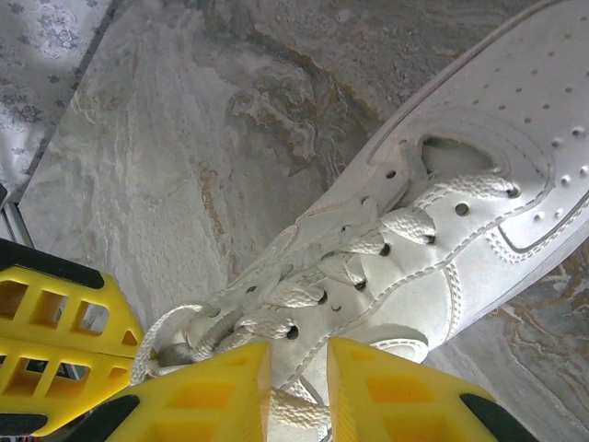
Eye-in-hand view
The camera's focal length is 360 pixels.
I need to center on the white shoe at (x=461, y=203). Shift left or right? Right, I think.
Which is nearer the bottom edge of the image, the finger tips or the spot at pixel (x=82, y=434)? The spot at pixel (x=82, y=434) is nearer the bottom of the image than the finger tips.
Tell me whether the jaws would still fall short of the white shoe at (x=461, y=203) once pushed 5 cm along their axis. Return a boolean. False
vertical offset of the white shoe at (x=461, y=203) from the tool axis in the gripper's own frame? Go 3.1 cm up.
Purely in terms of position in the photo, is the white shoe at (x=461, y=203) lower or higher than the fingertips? The white shoe at (x=461, y=203) is higher in the photo.
